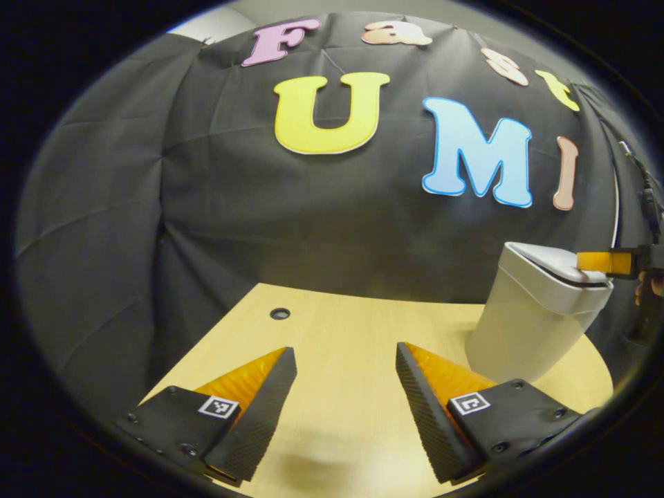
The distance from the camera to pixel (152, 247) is 63.7 cm.
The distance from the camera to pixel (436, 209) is 52.6 cm.
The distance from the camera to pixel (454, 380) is 8.1 cm.
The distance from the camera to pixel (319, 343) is 47.2 cm.
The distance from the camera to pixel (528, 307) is 22.9 cm.
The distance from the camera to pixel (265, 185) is 59.6 cm.
